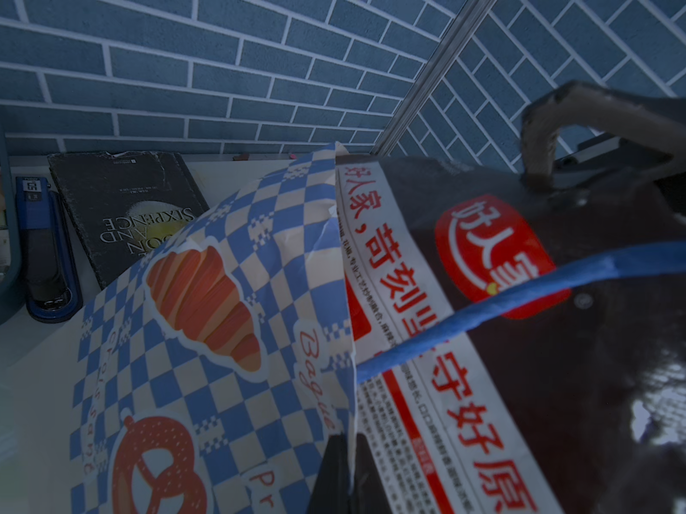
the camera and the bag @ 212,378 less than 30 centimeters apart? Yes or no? yes
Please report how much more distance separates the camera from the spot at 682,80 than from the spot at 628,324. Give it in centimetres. ~34.0 centimeters
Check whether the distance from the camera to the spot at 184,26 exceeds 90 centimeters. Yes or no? no
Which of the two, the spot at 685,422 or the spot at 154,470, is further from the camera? the spot at 154,470
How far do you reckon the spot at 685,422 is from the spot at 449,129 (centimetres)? ~67.9 centimeters
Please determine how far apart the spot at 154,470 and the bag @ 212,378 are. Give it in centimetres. ~4.8 centimeters
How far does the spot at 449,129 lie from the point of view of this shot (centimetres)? ~65.2 centimeters
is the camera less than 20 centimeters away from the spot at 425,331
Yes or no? yes
